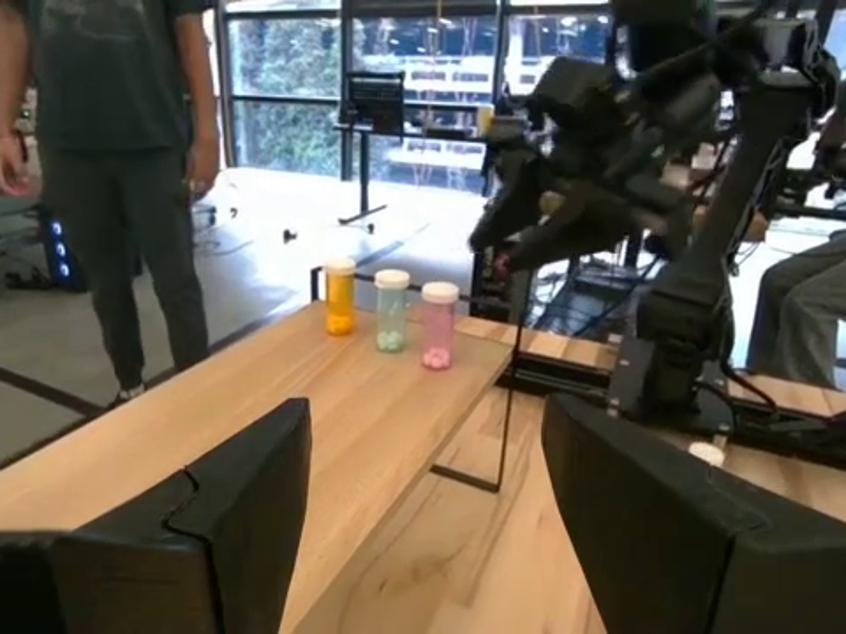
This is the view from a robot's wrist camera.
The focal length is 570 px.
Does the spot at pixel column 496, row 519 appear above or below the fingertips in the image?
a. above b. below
b. below
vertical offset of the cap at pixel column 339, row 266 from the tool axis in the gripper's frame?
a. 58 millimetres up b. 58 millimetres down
b. 58 millimetres down
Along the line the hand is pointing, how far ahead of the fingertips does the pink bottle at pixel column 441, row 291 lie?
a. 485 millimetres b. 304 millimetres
b. 304 millimetres
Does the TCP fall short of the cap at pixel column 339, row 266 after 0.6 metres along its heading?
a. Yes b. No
b. No
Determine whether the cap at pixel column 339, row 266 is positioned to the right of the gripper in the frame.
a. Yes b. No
b. No
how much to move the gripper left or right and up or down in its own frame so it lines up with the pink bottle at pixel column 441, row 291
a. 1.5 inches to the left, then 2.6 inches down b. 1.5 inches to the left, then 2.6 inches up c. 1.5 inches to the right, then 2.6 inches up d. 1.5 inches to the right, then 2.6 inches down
d. 1.5 inches to the right, then 2.6 inches down
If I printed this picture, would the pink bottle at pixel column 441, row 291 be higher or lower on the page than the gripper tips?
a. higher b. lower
a. higher
